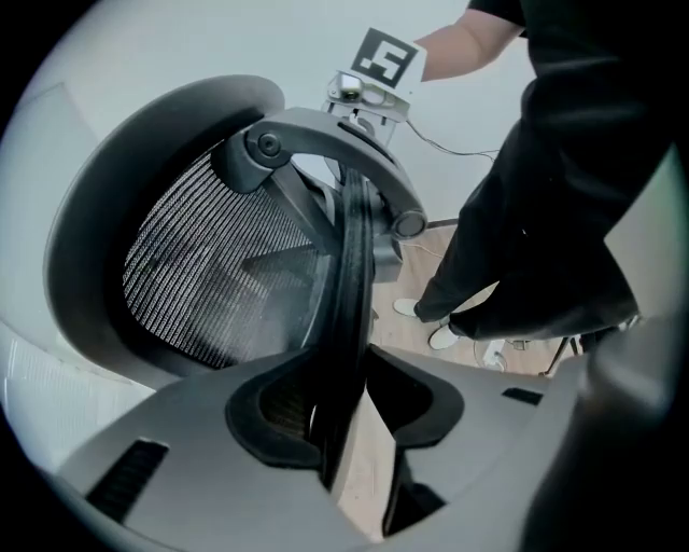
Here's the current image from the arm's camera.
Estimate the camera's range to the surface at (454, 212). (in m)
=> 1.362 metres.
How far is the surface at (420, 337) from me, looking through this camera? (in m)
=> 0.952 metres.
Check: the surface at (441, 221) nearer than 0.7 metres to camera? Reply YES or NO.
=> NO.
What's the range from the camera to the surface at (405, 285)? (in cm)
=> 119.0 centimetres.
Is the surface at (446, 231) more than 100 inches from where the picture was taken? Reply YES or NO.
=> NO.
